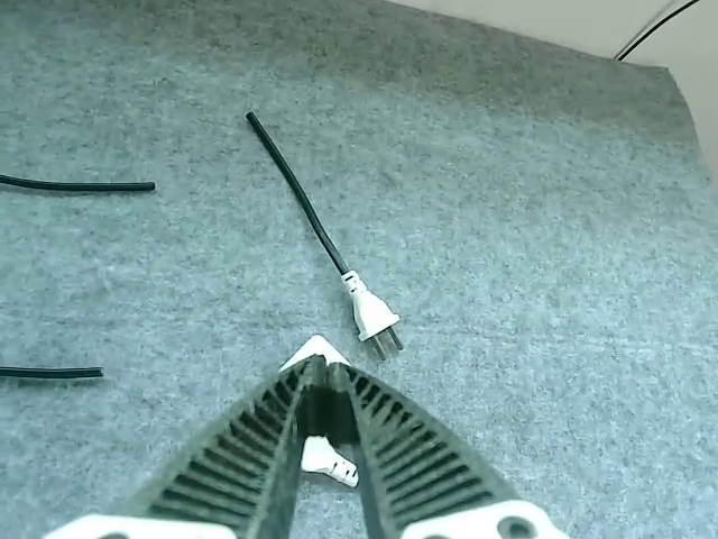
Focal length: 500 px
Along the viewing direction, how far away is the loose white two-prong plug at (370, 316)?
The camera is 282 mm from the loose white two-prong plug at (370, 316).

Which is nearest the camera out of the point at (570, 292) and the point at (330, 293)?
That would be the point at (330, 293).

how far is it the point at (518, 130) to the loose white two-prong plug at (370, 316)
Close to 228 mm.

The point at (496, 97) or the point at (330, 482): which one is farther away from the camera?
The point at (496, 97) is further away.

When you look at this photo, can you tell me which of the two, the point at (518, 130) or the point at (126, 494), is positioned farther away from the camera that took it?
I think the point at (518, 130).

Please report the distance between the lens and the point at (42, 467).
Its depth is about 215 mm.

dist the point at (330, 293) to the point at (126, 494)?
Looks like 139 mm.

